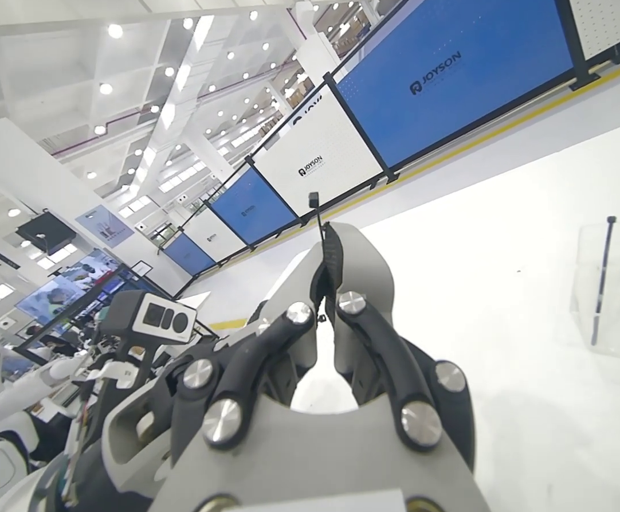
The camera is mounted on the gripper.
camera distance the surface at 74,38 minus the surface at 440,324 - 13.4 ft
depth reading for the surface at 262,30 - 20.0 ft
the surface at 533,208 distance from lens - 0.9 ft
